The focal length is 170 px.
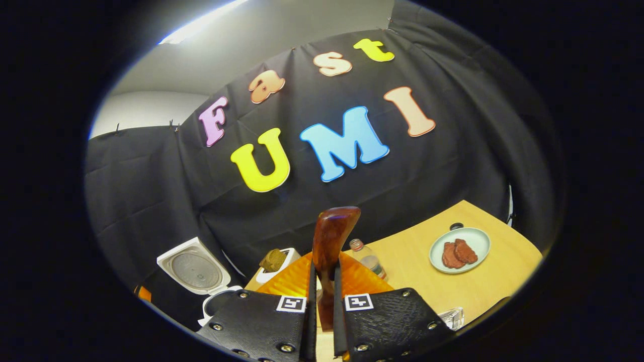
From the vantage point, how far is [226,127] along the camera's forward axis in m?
0.780

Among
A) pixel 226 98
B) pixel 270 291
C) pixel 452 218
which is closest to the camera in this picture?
pixel 270 291

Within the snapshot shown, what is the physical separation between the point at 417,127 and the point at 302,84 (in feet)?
2.035

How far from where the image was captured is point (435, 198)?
0.641 metres

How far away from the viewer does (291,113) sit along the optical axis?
723mm

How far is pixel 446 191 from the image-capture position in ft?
2.030

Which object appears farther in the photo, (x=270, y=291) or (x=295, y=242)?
(x=295, y=242)

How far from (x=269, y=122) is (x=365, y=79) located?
55.3 centimetres

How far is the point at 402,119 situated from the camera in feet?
2.046

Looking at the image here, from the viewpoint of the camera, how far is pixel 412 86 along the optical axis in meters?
0.571

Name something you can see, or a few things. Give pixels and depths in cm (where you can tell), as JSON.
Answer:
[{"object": "cooker", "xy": [193, 271]}, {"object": "pale plate", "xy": [475, 236]}, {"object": "white chopstick holder", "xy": [291, 257], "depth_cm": 54.1}, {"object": "small clear bottle", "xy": [367, 256]}]

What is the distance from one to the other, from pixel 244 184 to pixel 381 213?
0.734 m

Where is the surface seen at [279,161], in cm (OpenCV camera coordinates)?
(-21.2, -12.7, 77.5)

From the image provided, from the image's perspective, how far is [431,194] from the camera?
25.32 inches

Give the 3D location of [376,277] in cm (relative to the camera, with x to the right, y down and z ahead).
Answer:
(3.7, 7.4, 9.0)

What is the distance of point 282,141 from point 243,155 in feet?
0.794

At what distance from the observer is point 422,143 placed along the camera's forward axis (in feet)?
2.026

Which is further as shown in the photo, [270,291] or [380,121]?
[380,121]
